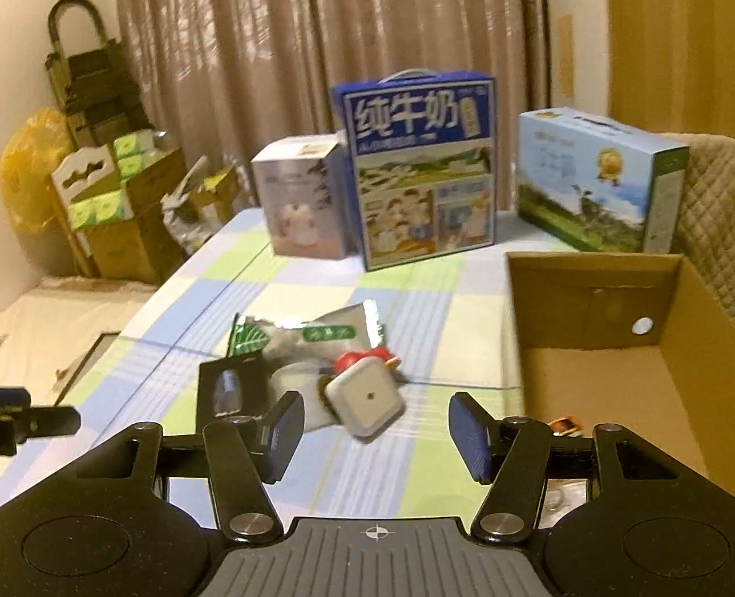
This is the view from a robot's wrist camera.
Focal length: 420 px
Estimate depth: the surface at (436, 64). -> 139.1 cm
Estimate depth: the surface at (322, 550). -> 5.2 cm
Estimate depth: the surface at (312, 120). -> 160.4 cm
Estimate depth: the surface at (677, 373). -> 38.5 cm
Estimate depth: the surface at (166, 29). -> 150.7 cm
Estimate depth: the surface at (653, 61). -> 54.2 cm
